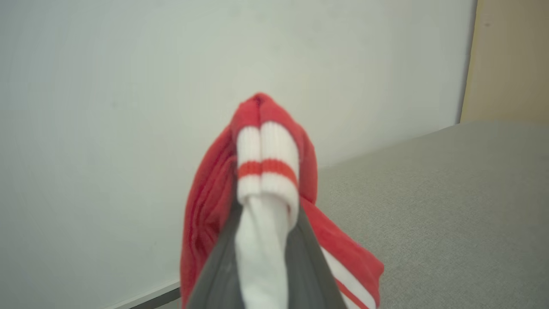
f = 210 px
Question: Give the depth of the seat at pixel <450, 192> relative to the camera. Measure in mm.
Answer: 372 millimetres

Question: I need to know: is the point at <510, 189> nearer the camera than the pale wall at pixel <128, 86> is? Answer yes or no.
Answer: Yes

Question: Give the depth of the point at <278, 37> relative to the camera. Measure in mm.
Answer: 512 millimetres

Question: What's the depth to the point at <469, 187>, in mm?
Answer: 373 millimetres

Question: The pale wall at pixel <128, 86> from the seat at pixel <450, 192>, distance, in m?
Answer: 0.659 metres

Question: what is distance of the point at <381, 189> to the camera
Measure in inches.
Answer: 16.2 inches

